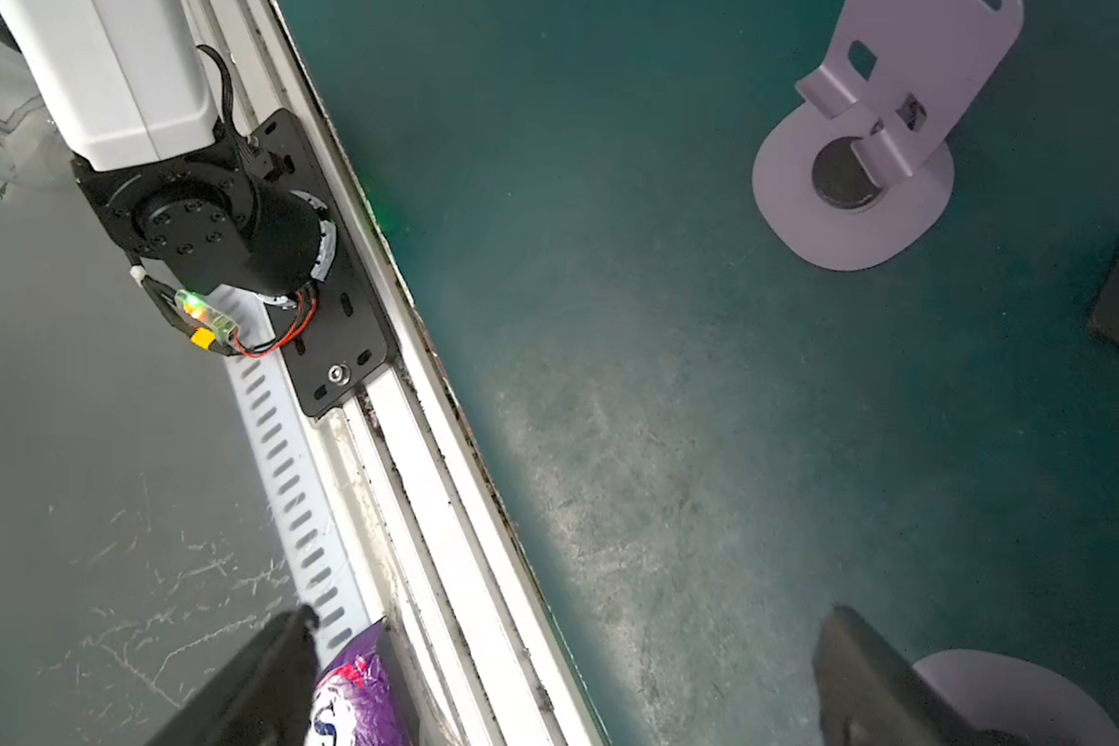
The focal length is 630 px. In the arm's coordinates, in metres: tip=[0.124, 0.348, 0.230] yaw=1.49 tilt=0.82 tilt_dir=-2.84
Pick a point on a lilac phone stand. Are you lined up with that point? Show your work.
Lilac phone stand: at (863, 154)
Spot straight below the gripper: (730, 533)
Offset right in the picture ≈ 0.069 m
Offset up in the picture ≈ 0.135 m
Picture right, in the arm's axes = (cos(yaw), sin(yaw)) = (cos(1.49), sin(1.49)) = (0.081, 0.997)
Picture up, in the arm's axes = (-sin(yaw), cos(yaw)) = (-0.997, 0.081)
Move = offset right × picture right + offset up × picture up = 0.069 × (0.081, 0.997) + 0.135 × (-0.997, 0.081) = (-0.129, 0.080) m
New position = tip + move = (0.124, 0.348) + (-0.129, 0.080) = (-0.005, 0.428) m
Distance to move = √((-0.129)² + 0.080²) = 0.152 m
Lined up (within 0.02 m)? 0.152 ≥ 0.02, so no
